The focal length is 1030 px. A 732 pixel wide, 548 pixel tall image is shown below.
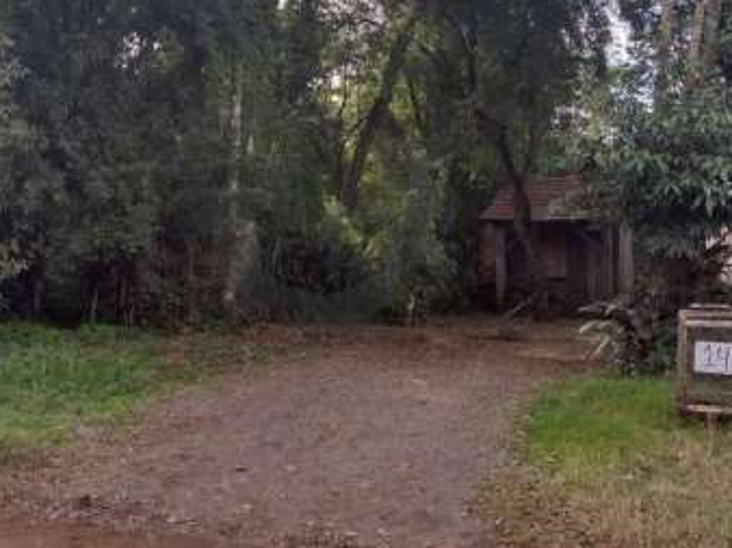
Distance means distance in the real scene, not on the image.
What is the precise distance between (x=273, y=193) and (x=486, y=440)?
5.81 metres

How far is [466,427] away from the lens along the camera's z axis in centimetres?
796

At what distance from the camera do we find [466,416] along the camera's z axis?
8327 mm

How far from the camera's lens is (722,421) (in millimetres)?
7455

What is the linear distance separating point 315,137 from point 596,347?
251 inches

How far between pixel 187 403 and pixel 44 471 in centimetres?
213

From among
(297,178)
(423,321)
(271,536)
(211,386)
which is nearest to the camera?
(271,536)

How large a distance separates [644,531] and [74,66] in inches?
323

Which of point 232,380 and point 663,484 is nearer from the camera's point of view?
point 663,484

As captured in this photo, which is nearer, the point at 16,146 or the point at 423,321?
the point at 16,146

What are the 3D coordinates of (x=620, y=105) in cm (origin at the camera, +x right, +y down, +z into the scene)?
(241, -162, 989)

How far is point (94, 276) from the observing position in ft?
39.2

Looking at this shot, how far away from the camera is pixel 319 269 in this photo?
1513 centimetres

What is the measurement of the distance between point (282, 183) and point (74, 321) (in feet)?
10.1

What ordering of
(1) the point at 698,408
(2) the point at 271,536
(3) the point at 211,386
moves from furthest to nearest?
(3) the point at 211,386, (1) the point at 698,408, (2) the point at 271,536

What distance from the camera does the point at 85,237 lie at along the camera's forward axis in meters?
10.8

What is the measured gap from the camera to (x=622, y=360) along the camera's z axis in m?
9.91

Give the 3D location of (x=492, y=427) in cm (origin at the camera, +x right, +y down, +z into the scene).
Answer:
(95, 116, 796)

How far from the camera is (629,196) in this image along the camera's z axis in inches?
385

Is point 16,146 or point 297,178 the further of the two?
point 297,178

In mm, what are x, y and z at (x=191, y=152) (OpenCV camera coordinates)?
(-2024, -1407, 11726)

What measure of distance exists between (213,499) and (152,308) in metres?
6.11

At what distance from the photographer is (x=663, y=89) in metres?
10.2
